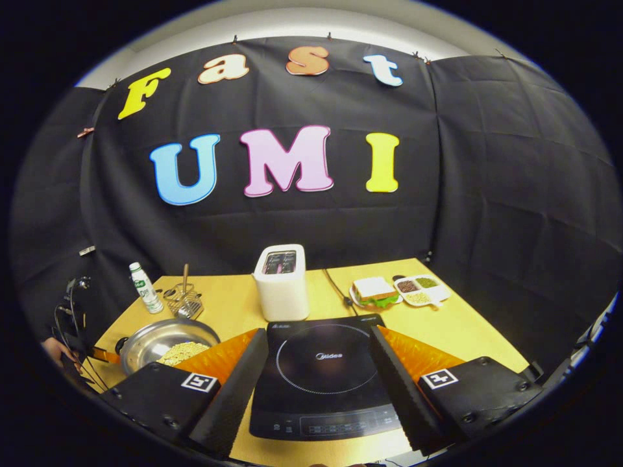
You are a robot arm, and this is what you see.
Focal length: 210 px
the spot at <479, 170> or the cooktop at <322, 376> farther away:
the spot at <479, 170>
